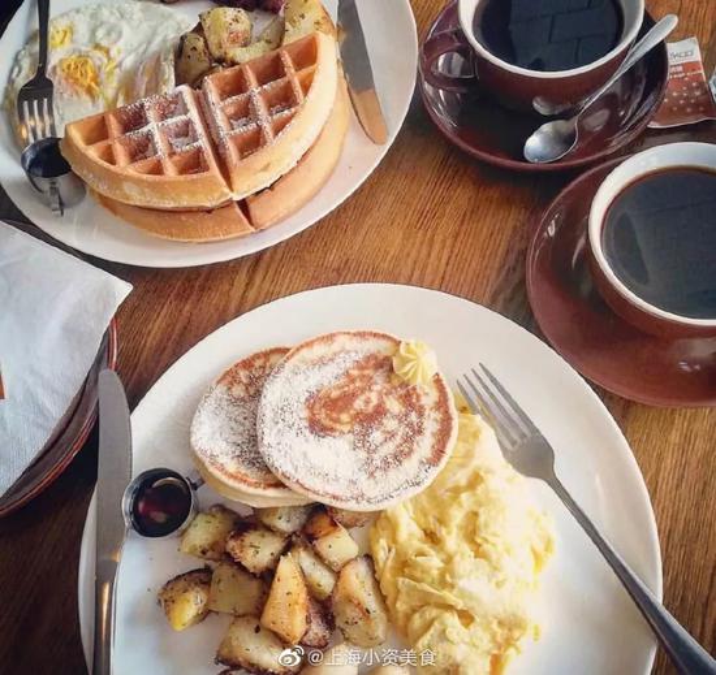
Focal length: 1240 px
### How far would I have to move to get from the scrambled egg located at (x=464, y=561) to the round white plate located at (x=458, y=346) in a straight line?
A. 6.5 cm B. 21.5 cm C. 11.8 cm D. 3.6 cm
C

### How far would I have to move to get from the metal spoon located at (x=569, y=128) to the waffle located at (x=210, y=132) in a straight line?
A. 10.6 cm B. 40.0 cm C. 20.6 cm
C

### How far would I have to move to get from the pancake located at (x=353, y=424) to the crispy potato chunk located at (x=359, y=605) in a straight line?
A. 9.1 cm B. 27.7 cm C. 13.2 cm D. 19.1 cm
A

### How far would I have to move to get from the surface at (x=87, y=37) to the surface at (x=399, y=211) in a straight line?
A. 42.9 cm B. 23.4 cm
B

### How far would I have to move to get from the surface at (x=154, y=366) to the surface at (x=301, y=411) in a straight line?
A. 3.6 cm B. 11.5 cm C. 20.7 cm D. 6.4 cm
B

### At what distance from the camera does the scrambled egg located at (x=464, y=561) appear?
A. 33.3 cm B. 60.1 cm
B

